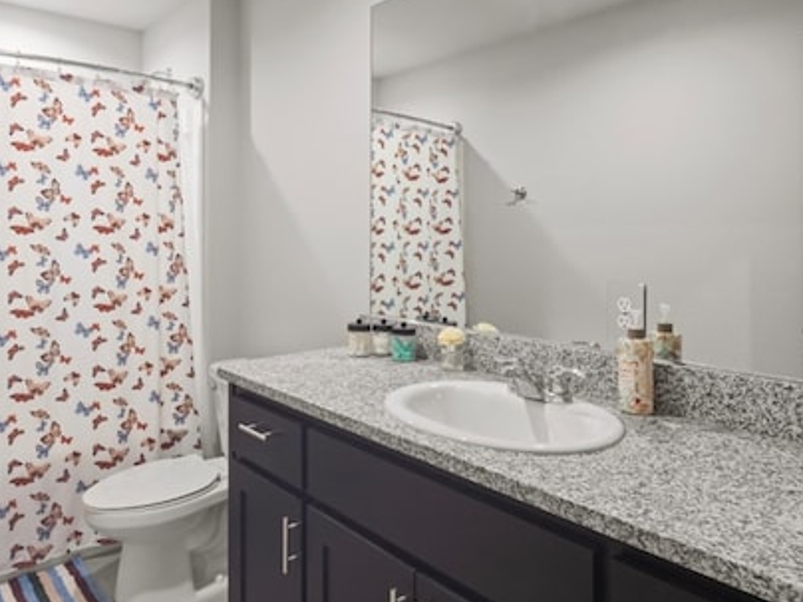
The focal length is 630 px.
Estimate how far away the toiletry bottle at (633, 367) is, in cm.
131.7
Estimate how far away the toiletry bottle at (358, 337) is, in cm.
200.8
